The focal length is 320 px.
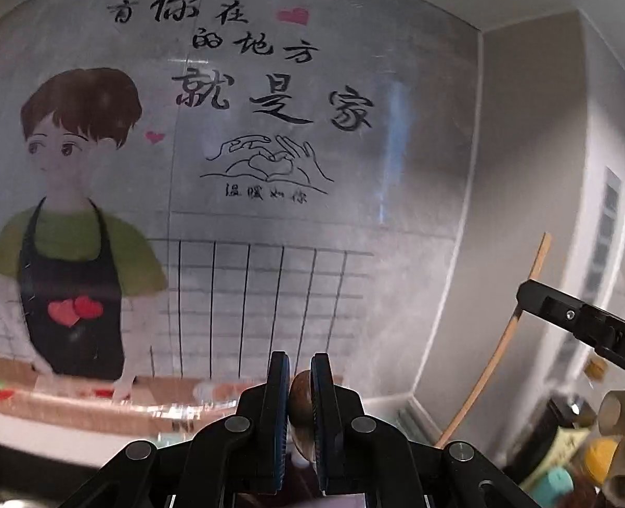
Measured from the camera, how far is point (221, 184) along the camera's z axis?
0.340 meters

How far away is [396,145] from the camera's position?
385 millimetres

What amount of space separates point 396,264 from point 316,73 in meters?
0.272

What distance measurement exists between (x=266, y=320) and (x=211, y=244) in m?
0.122

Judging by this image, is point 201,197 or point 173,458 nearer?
point 173,458

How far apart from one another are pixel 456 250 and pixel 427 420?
283 mm

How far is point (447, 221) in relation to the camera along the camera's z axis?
1.444 feet

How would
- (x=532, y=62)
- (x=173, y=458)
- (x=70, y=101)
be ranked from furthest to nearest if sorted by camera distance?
(x=532, y=62) > (x=70, y=101) > (x=173, y=458)

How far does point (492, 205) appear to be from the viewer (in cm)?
39.1

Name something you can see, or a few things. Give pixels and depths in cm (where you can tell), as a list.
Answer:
- cartoon-printed wall sheet (172,144): 31.2 cm
- dark brown wooden spoon handle (299,402)

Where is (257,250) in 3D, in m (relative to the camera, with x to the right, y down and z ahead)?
(-0.065, -0.004, 0.374)

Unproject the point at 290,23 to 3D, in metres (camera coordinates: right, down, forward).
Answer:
(-0.022, -0.273, 0.305)

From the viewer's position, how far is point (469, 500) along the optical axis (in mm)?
45

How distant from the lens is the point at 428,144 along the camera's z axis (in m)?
0.397

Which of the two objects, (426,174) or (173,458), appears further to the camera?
(426,174)

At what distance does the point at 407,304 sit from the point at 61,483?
22.71 inches

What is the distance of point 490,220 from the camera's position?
39.5 cm

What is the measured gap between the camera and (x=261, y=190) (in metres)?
0.355
